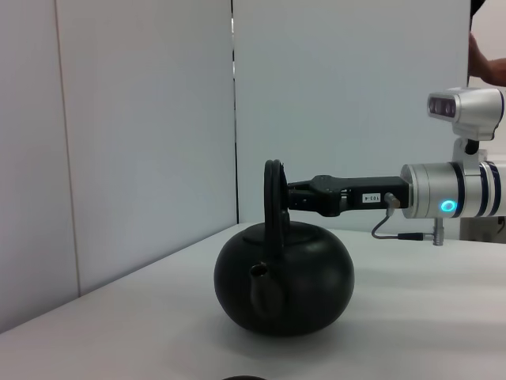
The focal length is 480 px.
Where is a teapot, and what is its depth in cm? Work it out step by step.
Location: (285, 276)
Edge pixels: (220, 303), (319, 227)
Span in the image = √((319 − 220)² + (303 − 227)²) = 125 px
Physical span ≈ 12.3 cm
Depth = focal length × physical span ÷ span in the image = 480 × 12.3 ÷ 125 = 47.2 cm
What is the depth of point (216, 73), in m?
0.882
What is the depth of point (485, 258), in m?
0.697
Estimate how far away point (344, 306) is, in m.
0.454
